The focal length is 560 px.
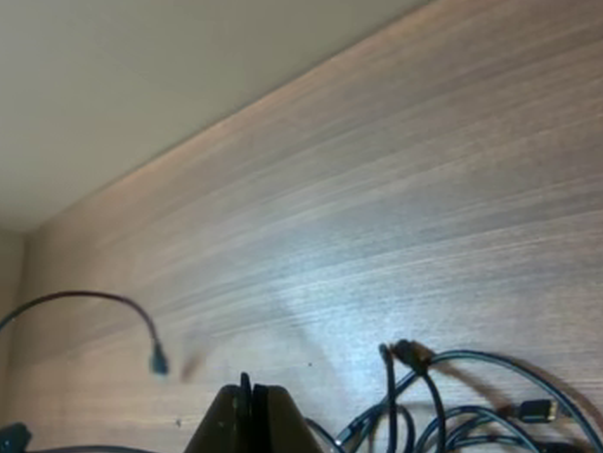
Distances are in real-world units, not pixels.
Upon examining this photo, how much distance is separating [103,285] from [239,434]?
33.34 inches

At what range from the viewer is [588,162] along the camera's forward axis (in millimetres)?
412

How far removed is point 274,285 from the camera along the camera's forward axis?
603mm

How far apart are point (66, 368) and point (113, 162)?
0.35 metres

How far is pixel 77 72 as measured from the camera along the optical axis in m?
0.62

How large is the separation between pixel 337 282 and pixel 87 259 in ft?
1.78

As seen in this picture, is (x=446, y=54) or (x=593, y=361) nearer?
(x=593, y=361)

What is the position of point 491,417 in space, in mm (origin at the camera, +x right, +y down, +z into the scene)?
(136, 138, 423)

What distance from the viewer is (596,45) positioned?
1.386ft

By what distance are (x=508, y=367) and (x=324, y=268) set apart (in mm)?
197

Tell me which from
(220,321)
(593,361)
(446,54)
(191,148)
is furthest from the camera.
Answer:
(191,148)

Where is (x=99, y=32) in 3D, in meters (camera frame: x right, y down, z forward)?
(-0.208, -0.200, 0.555)

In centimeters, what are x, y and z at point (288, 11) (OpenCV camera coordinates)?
(-1.3, -21.1, 54.5)

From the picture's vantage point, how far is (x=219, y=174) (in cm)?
71.2

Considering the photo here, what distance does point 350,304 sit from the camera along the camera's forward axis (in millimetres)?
529

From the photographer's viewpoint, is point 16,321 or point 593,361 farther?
point 16,321

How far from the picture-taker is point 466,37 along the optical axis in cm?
49.9

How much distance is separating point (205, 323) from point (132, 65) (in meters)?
0.31

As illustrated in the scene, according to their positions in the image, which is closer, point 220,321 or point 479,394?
point 479,394

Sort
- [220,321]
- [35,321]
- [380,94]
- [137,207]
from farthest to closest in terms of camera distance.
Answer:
[35,321] → [137,207] → [220,321] → [380,94]

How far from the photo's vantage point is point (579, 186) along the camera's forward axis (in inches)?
16.25

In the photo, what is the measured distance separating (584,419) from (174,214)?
54.3 cm

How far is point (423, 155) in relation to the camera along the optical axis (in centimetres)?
50.7
